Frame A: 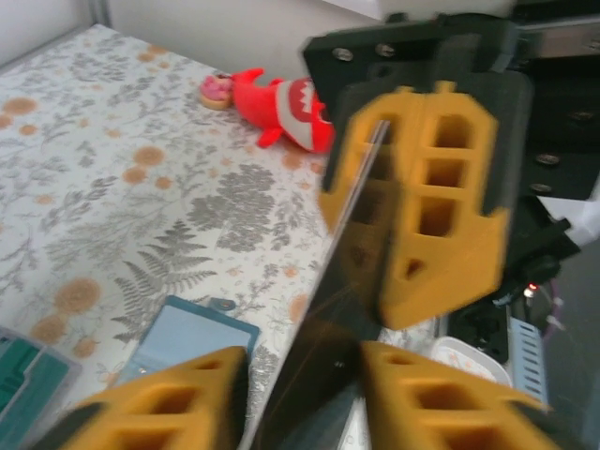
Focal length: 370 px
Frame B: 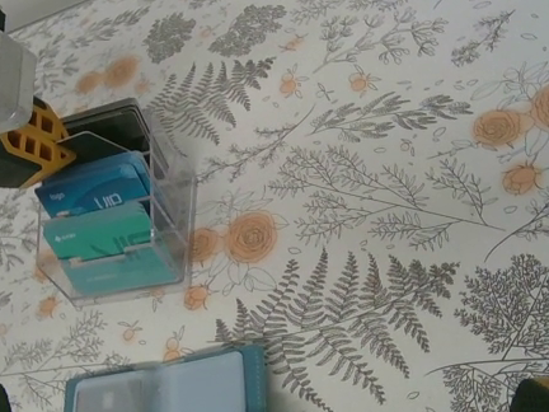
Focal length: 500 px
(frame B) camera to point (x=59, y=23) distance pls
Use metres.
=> 0.587
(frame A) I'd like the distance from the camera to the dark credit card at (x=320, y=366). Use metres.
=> 0.078
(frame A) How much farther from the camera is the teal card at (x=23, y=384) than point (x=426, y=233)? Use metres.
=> 0.180
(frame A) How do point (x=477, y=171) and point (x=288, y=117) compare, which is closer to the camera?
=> point (x=477, y=171)
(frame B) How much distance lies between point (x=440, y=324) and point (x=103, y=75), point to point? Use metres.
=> 0.402
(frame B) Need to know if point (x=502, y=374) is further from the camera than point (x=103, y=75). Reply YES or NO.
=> NO.
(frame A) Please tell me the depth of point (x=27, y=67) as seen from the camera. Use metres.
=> 0.575
